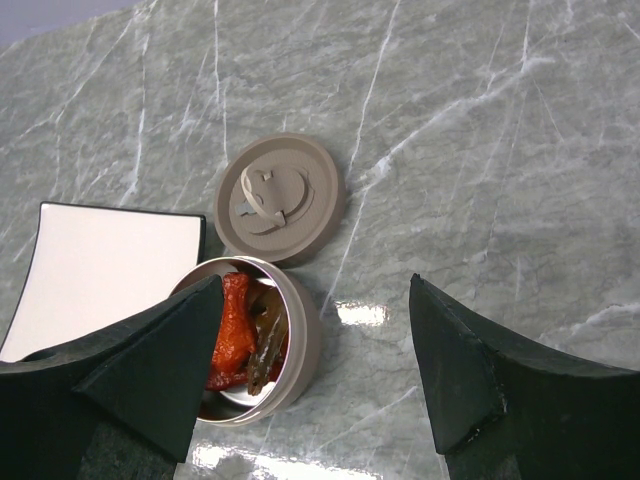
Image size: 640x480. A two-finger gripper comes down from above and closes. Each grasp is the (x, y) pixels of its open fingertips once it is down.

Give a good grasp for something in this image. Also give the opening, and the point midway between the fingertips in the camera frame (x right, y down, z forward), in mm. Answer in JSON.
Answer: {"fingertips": [[242, 233], [287, 176]], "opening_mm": 59, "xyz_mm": [-51, -27, 319]}

